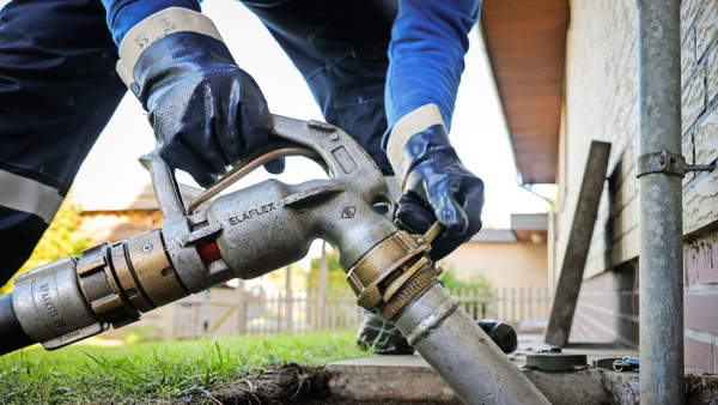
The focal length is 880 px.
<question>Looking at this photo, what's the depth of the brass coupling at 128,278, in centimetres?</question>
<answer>89 cm</answer>
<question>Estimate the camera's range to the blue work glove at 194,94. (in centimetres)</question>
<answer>89 cm</answer>
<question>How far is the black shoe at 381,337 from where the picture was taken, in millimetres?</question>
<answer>1420 mm</answer>
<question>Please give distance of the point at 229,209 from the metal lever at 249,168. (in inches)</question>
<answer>3 in</answer>
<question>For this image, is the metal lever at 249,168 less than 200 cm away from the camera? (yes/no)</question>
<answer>yes</answer>
